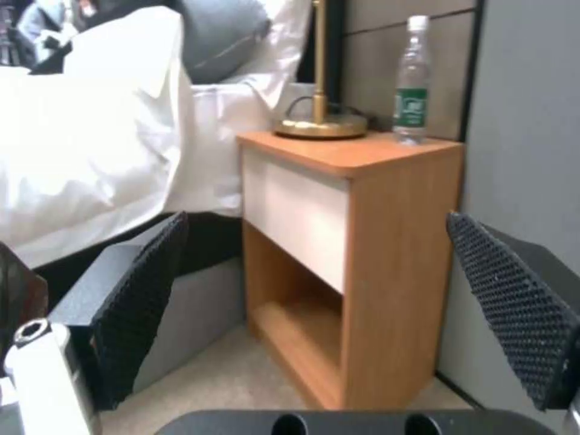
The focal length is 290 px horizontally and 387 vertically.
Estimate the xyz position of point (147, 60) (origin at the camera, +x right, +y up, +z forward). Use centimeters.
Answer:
(-25.5, 20.6, 51.3)

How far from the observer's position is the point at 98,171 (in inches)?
21.30

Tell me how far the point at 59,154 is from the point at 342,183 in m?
0.49

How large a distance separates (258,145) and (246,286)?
34.4cm

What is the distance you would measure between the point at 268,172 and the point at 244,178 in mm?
131

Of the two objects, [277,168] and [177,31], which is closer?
[177,31]

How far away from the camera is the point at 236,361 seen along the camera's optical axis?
2.593 feet

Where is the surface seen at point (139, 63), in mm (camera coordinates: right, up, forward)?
(-270, 203, 517)

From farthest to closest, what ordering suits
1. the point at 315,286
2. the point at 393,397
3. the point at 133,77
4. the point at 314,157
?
1. the point at 315,286
2. the point at 393,397
3. the point at 133,77
4. the point at 314,157

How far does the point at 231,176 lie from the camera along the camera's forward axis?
73.9 centimetres

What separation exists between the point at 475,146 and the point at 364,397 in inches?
17.18

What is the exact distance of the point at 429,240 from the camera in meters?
0.56

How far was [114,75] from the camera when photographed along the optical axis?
0.53 meters

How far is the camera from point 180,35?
507 mm

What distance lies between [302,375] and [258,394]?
127 mm

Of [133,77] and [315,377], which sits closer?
[133,77]

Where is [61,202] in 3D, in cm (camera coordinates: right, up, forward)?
(-41.6, 1.9, 52.3)

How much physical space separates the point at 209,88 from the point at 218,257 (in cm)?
33.4

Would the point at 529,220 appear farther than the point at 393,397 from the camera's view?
No

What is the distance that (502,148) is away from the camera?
1.802 feet

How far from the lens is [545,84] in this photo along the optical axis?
0.49 m

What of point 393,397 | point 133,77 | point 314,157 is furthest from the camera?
point 393,397

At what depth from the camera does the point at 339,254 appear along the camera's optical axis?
46.8cm
